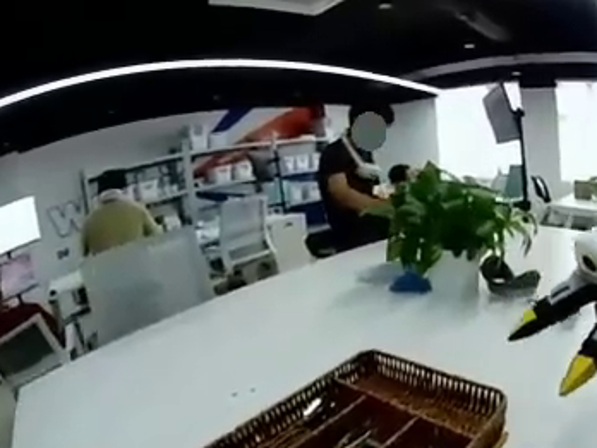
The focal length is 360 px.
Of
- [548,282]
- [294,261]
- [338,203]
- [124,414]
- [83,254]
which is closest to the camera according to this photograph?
[124,414]

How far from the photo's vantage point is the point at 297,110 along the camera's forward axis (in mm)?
6537

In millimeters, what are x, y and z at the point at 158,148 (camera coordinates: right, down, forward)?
(-2190, -1291, 5364)

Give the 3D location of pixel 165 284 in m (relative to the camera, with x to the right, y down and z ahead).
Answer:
(-0.473, 0.184, 1.217)

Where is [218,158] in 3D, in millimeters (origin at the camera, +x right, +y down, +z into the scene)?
(-1280, -1086, 5696)

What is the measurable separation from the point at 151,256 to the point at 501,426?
1.184 m

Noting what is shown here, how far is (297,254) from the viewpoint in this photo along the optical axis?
3.417m

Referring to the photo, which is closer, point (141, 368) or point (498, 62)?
point (141, 368)

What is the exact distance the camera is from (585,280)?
0.323 meters

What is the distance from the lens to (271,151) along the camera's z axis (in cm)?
419.8

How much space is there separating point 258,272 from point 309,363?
9.550 ft

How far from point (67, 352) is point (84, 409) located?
4.371ft

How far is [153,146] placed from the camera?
5.324 metres

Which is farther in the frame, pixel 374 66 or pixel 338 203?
pixel 374 66

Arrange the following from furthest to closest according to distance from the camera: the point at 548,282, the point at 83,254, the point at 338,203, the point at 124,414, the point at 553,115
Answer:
the point at 553,115 → the point at 83,254 → the point at 338,203 → the point at 548,282 → the point at 124,414

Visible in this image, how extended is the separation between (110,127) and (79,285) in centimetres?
333.3

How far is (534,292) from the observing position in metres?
0.748

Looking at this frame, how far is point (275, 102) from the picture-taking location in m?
6.053

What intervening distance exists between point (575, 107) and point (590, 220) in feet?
8.133

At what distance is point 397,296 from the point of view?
0.925 metres

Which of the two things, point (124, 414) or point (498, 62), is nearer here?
point (124, 414)

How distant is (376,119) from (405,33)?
10.187 feet

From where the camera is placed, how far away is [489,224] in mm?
709
